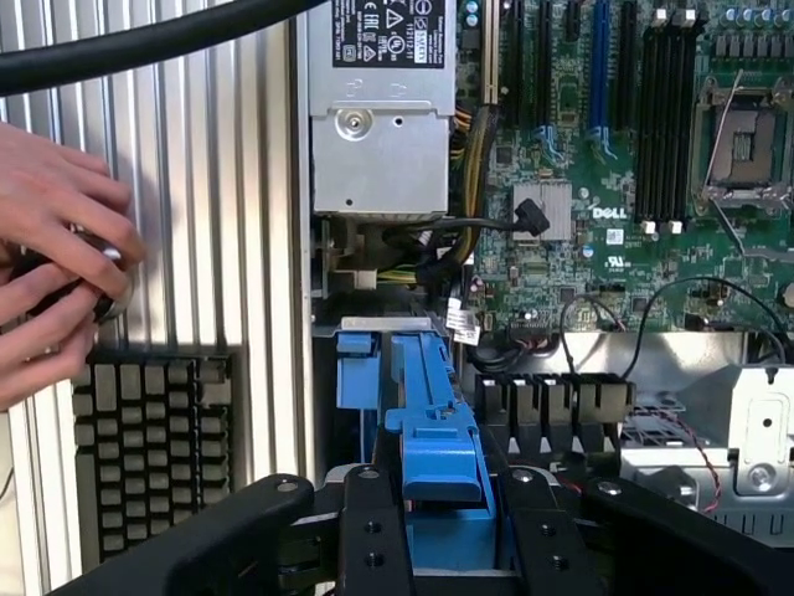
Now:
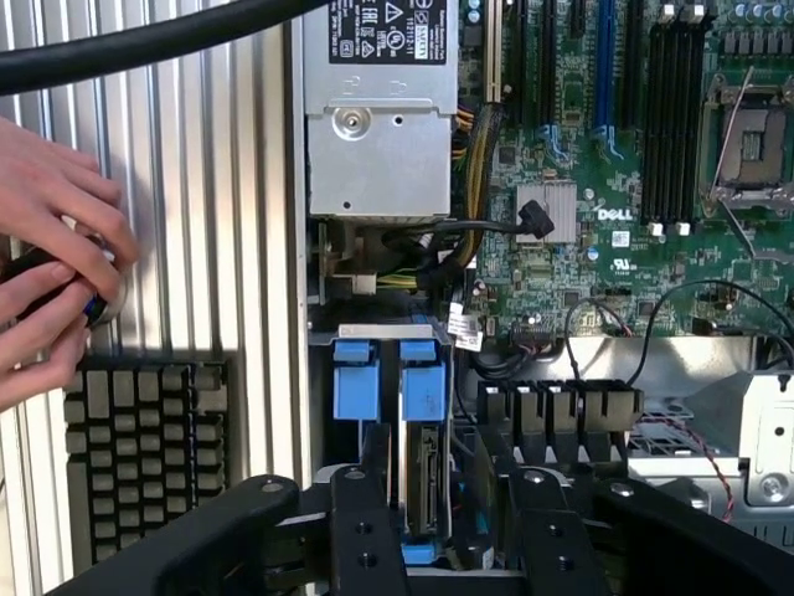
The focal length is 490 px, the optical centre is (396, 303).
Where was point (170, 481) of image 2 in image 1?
[176, 472]
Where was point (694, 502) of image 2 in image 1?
[683, 489]
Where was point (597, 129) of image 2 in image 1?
[592, 130]
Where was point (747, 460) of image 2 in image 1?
[736, 450]
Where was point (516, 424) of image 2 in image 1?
[512, 415]
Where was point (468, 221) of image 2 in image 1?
[466, 219]
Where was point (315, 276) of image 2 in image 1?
[319, 271]
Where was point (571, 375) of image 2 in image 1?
[566, 369]
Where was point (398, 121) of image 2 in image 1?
[399, 122]
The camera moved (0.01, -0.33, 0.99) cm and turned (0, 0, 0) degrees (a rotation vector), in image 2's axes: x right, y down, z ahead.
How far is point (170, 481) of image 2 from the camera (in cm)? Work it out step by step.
In image 1: (176, 472)
Lens distortion: small
Corrected for the turn = (176, 472) rotated by (0, 0, 0) degrees = (176, 472)
Parallax in y = 472 - 481 = -9 px, too small to triangulate
Estimated depth ≈ 36.9 cm
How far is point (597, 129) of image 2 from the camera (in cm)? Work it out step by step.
In image 1: (592, 130)
Lens distortion: small
Corrected for the turn = (592, 130) rotated by (0, 0, 0) degrees = (592, 130)
Parallax in x = 592 - 597 = -5 px, too small to triangulate
Estimated depth ≈ 35.0 cm
